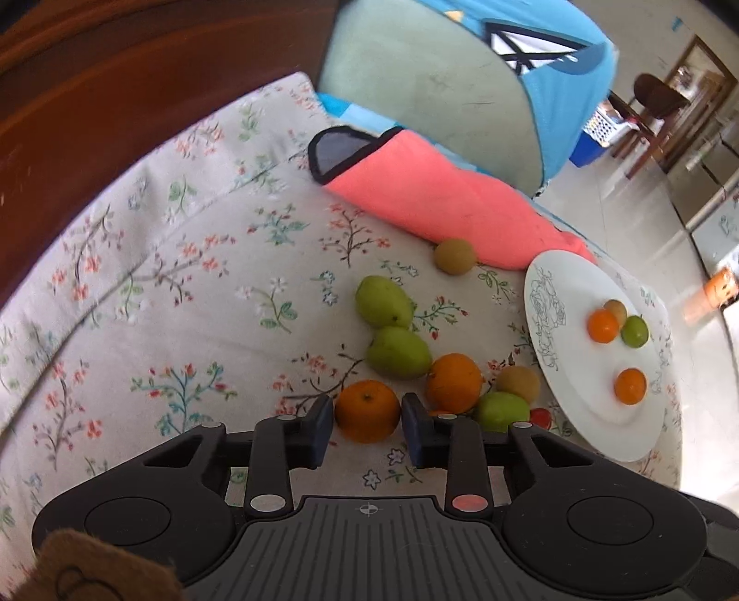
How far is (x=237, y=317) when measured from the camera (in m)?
0.184

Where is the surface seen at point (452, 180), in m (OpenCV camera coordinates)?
(0.070, -0.118, 0.270)

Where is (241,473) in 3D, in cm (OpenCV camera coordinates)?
(-6.2, 7.3, 14.6)

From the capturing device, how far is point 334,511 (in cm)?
6.0

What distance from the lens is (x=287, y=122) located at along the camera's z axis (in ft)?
0.922

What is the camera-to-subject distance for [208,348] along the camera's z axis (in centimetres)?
17.1

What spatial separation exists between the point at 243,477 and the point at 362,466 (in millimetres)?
60

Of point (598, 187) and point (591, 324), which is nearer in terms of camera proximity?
point (591, 324)

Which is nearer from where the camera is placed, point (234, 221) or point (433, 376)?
point (433, 376)

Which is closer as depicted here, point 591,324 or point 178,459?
point 178,459

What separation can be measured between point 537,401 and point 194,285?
0.235 metres

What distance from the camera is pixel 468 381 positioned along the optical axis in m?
0.178

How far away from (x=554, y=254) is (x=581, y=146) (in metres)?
1.543

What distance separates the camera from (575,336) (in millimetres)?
257

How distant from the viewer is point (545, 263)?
27.5 centimetres

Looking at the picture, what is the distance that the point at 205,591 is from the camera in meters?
0.036

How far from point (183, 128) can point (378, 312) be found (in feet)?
0.682

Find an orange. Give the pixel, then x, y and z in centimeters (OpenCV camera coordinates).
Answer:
(367, 410), at (-0.1, 3.7, 13.7)
